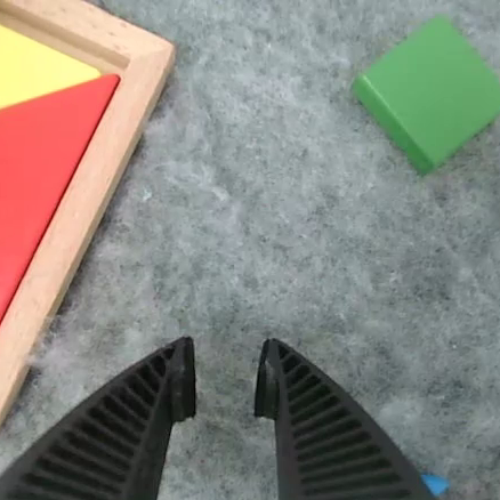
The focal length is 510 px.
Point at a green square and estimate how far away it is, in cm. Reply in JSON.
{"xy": [430, 93], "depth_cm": 15.5}
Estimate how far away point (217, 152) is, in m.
0.15
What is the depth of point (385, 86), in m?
0.15
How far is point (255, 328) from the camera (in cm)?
14.9
